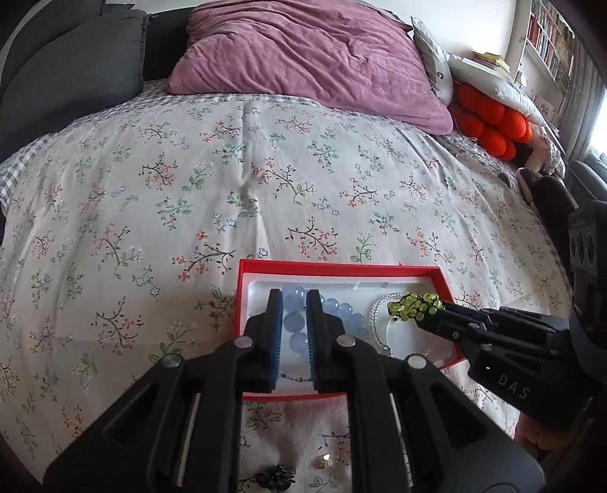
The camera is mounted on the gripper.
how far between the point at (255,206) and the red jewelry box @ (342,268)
roughly 125 millimeters
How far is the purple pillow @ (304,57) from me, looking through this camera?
roughly 430 millimeters
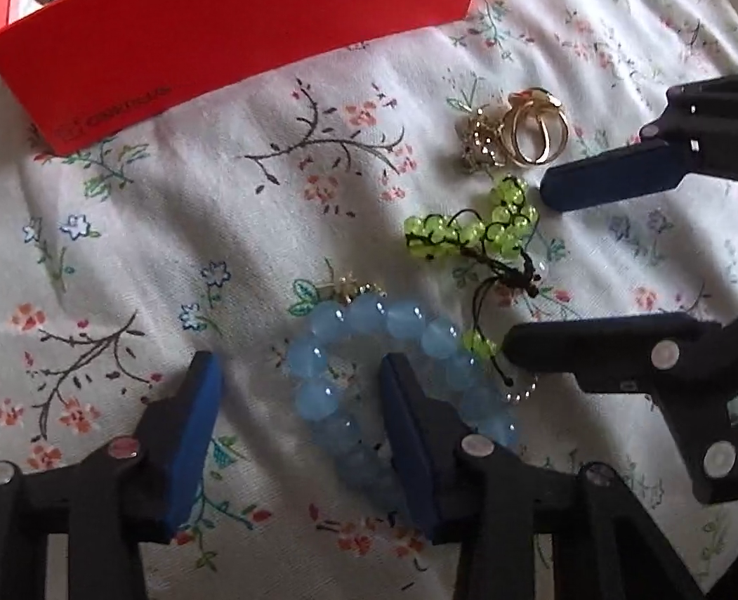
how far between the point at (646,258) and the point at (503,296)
roughly 71 millimeters
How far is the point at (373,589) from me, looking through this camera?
roughly 98 millimeters
